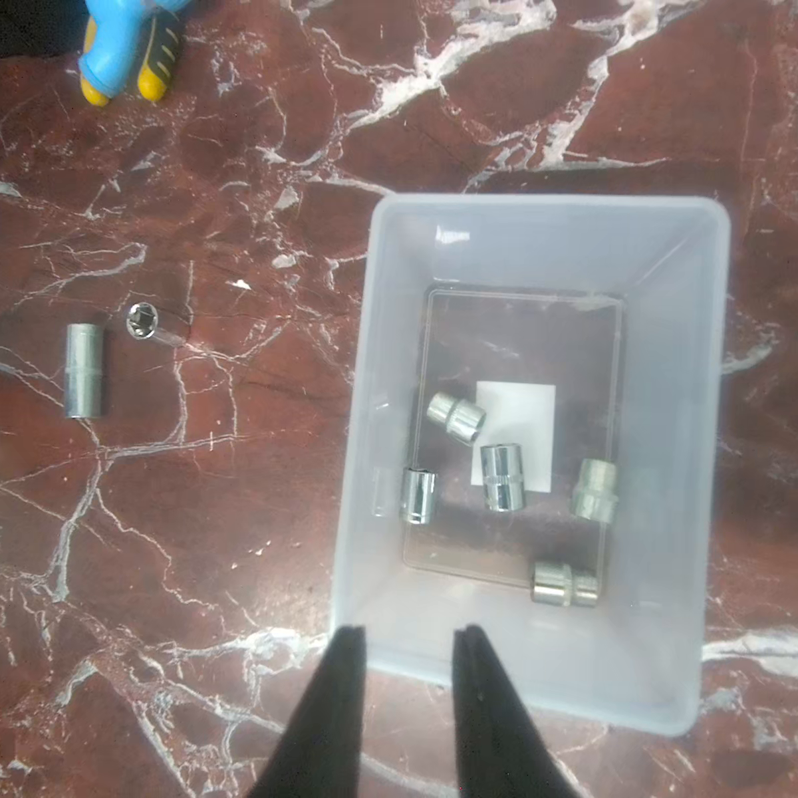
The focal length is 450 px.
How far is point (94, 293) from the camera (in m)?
0.26
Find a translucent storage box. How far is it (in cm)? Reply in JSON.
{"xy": [560, 297], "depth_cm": 20.8}
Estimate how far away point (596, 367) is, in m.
0.20
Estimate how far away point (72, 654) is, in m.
0.24
